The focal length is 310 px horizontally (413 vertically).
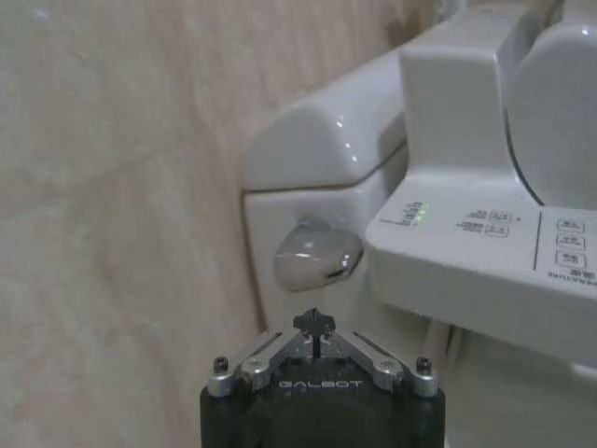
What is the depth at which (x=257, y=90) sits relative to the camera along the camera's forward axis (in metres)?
0.364

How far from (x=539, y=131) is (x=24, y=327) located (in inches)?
13.66

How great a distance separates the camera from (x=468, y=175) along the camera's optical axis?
0.735 feet

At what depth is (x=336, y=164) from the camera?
0.261 metres

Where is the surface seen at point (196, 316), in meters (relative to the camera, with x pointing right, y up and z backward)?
(-0.100, -0.061, -0.287)

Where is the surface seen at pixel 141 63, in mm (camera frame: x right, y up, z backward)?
(-141, 110, -264)

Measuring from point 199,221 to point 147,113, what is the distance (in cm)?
8.5

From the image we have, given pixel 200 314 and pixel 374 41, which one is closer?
pixel 200 314

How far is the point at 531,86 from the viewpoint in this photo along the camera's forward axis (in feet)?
0.614

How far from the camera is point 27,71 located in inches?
8.17

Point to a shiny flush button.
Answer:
[317,257]

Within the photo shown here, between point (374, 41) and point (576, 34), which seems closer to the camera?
point (576, 34)

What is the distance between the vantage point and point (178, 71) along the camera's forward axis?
11.40 inches

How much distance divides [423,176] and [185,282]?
0.220m

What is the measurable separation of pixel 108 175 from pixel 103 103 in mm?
44

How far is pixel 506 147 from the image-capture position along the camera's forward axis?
8.11 inches

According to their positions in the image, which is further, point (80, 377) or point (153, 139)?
point (153, 139)

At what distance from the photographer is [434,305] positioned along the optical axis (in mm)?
167
